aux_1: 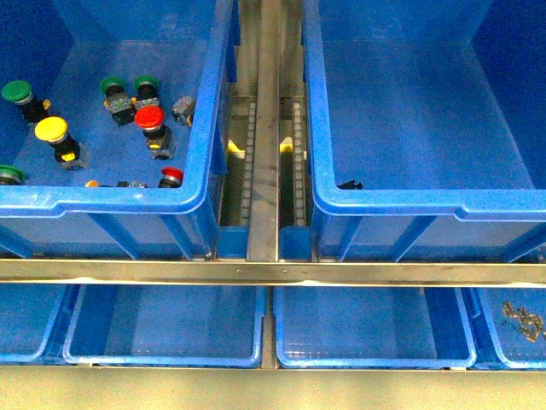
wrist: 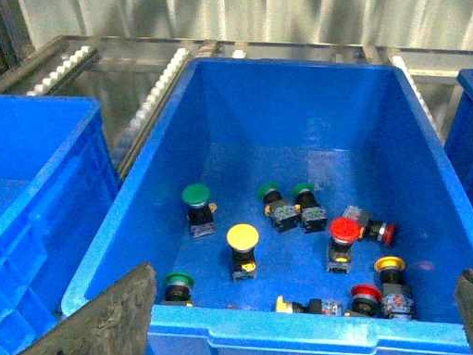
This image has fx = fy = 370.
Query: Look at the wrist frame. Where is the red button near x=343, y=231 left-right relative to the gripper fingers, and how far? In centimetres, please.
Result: right: 8.8 cm
